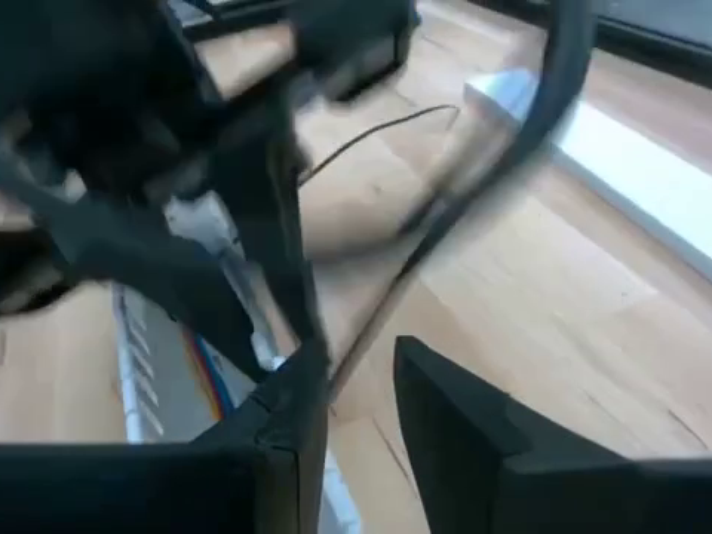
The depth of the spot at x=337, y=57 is 5.7 in.
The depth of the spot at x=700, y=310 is 8.4 in.
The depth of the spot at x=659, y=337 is 8.1 in.
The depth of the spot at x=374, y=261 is 9.9 in.
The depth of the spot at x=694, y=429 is 6.9 in.
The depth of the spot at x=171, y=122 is 5.7 in.
